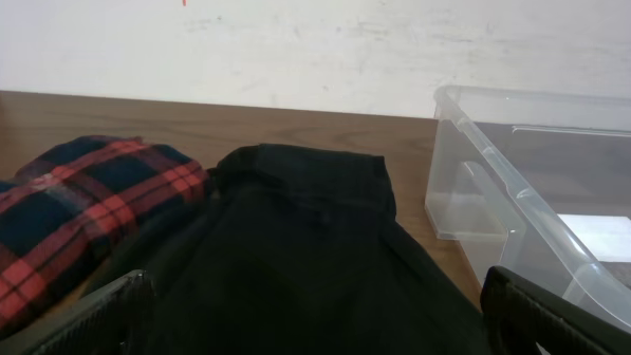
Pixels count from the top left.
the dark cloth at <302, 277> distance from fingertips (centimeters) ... 16.2
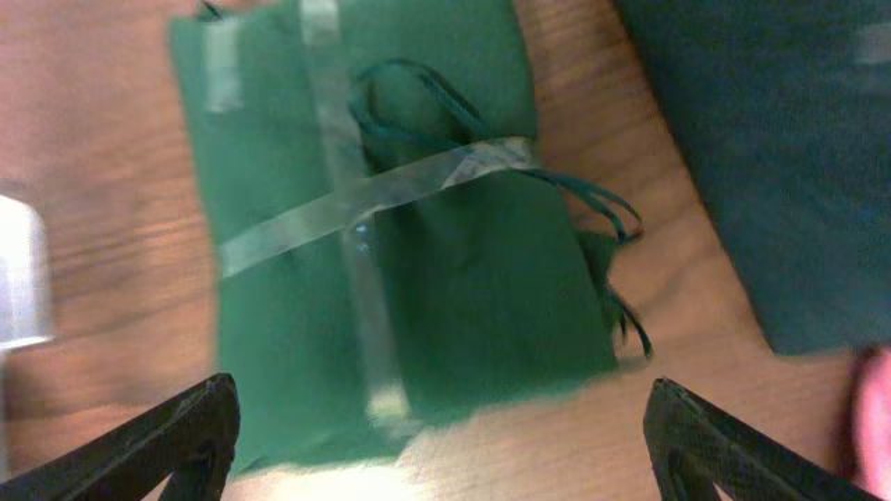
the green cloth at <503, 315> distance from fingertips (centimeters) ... 4.9
